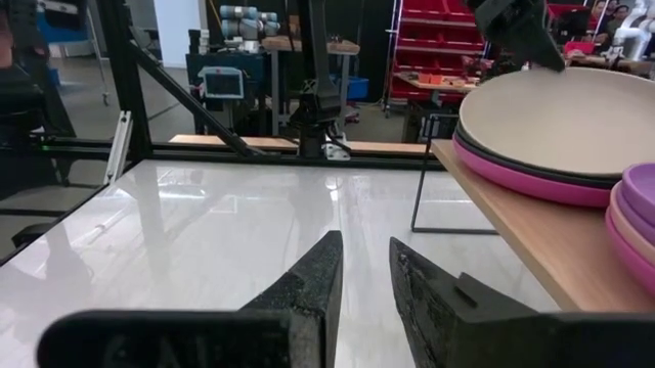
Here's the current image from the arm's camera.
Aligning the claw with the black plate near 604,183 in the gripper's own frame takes 21cm to the right and 3cm down.
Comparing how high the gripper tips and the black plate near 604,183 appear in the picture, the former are lower.
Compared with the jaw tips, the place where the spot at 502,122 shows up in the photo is higher.
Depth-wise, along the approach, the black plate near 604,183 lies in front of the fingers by 15cm.
